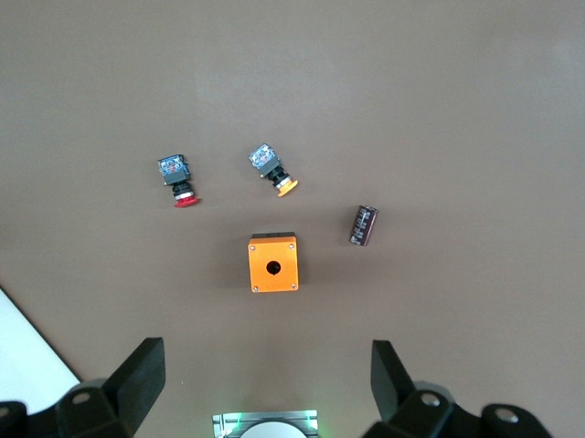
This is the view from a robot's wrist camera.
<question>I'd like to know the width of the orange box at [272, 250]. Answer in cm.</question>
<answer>About 7.0 cm.</answer>
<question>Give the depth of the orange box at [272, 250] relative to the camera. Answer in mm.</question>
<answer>About 531 mm from the camera.</answer>
